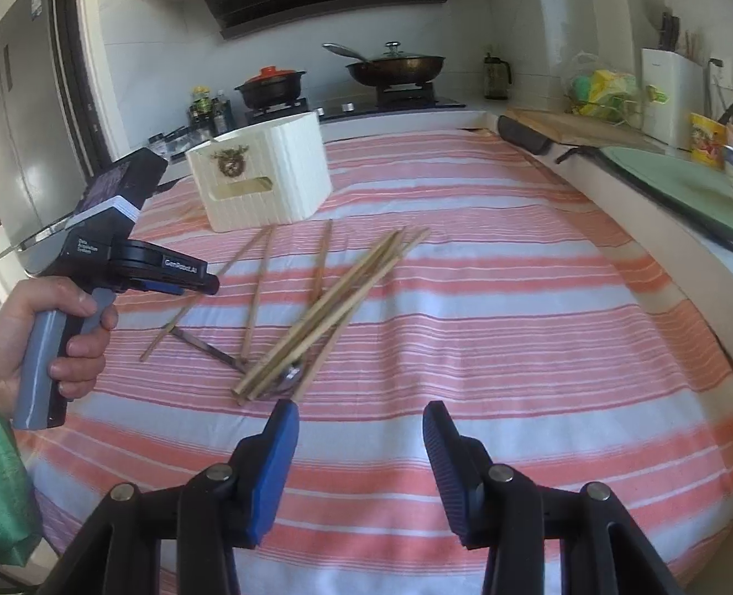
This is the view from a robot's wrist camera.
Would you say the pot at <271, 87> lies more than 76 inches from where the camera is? Nope.
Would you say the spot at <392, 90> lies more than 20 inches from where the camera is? Yep.
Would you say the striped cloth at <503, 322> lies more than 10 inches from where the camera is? Nope.
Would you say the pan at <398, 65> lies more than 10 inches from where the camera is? Yep.
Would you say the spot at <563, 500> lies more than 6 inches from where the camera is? Nope.
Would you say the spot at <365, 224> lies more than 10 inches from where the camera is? Yep.
